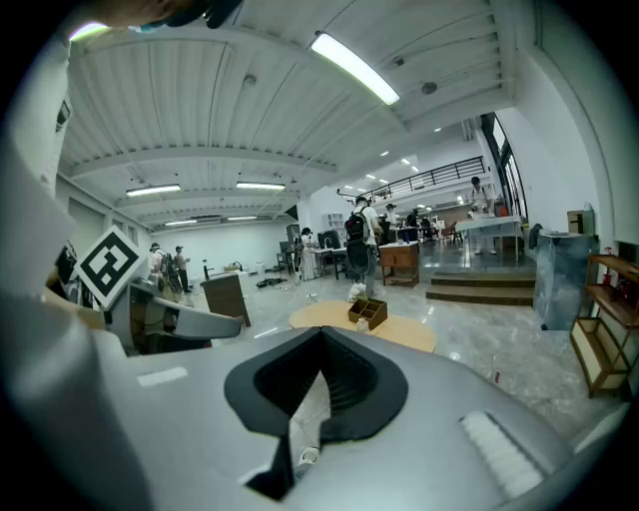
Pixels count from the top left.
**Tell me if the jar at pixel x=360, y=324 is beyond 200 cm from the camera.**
No.

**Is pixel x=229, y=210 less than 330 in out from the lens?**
Yes.

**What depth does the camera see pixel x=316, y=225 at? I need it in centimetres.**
507.1 cm.

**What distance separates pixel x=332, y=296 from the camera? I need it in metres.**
2.575 m.

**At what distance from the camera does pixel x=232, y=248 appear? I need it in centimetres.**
496.9 cm.

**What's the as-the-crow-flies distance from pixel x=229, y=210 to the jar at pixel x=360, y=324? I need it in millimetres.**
5629 mm.

